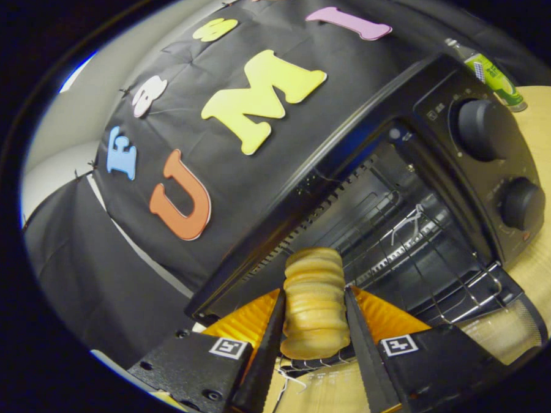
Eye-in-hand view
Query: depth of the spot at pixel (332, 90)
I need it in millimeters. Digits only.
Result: 408
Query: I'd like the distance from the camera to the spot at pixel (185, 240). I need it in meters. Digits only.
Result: 0.679
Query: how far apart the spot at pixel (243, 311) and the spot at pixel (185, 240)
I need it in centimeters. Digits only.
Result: 65.2
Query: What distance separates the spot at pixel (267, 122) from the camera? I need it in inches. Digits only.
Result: 19.3
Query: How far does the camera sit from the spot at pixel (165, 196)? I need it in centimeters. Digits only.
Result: 68.1
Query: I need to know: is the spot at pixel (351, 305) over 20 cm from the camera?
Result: Nope
